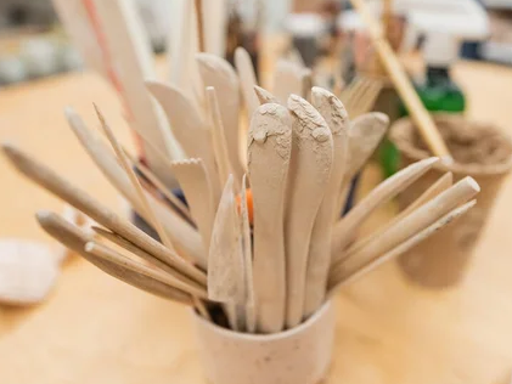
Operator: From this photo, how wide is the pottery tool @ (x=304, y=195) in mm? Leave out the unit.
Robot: 17
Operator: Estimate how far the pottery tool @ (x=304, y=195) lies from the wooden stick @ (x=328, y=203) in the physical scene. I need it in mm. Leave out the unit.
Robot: 30
